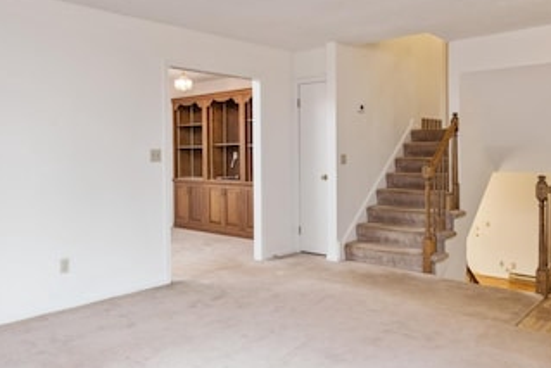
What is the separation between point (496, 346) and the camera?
126 inches

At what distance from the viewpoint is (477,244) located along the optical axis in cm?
875

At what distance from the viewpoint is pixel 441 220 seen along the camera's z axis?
5.53 meters

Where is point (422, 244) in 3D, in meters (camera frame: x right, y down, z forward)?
(1.56, 0.63, 5.38)

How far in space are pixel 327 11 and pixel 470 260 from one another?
6.25 meters

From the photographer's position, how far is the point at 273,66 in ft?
18.6

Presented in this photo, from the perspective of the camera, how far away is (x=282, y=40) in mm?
5256

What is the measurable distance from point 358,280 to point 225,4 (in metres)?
2.78

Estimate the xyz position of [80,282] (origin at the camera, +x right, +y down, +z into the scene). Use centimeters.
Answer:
(-159, 79, 408)

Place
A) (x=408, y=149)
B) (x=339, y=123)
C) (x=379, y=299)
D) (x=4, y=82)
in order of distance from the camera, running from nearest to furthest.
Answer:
(x=4, y=82)
(x=379, y=299)
(x=339, y=123)
(x=408, y=149)

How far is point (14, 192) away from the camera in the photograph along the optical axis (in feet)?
12.0

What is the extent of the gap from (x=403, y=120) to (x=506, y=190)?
9.17 ft

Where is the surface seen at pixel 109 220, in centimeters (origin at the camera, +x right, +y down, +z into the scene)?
(-141, 30, 424)

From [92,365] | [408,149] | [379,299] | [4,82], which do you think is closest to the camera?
[92,365]

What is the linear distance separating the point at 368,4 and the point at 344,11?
10.0 inches

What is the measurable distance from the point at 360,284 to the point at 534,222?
4.65 m

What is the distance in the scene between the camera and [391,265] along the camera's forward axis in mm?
5441

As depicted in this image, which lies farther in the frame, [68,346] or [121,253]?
[121,253]

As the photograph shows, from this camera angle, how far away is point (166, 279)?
185 inches

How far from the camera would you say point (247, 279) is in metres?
4.88

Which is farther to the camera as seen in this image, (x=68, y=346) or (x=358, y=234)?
(x=358, y=234)

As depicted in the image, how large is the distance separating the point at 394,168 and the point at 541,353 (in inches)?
141

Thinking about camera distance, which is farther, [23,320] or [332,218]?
[332,218]
